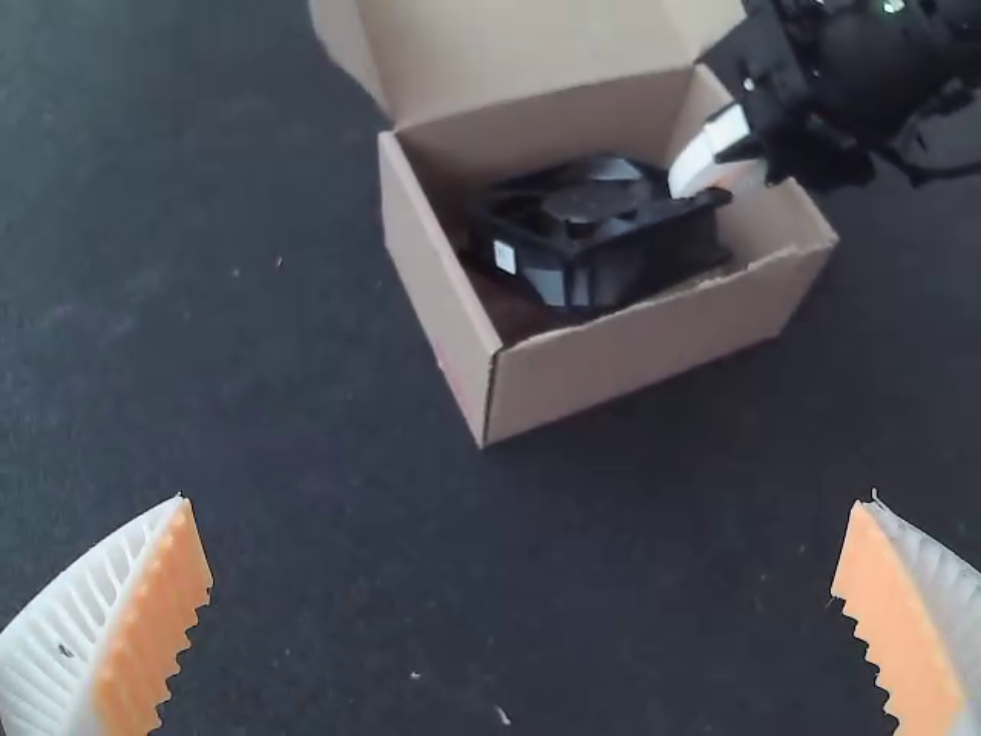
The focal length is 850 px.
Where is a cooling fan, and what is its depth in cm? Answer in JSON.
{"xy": [590, 233], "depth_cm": 35.3}
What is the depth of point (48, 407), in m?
0.374
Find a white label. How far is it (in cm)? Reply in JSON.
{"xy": [506, 259], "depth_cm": 36.2}
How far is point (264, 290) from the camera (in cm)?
42.0
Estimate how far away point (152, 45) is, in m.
0.513
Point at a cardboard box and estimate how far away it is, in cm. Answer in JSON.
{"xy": [495, 91], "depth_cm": 37.3}
